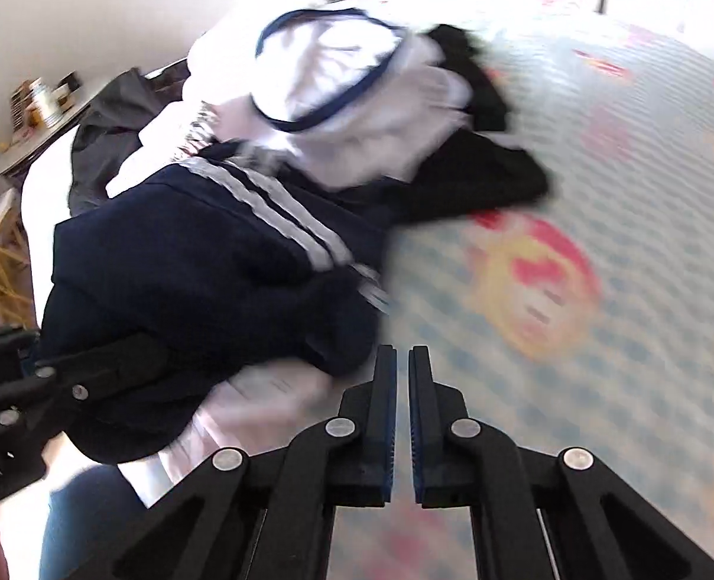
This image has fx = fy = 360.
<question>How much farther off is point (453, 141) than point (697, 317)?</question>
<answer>4.7 inches</answer>
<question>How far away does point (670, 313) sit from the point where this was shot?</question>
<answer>8.5 inches</answer>
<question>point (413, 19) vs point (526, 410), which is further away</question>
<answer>point (413, 19)</answer>
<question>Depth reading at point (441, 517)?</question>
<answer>6.6 inches</answer>
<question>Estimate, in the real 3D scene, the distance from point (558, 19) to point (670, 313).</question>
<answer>31.2 inches</answer>
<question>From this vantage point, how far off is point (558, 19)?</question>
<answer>23.1 inches</answer>
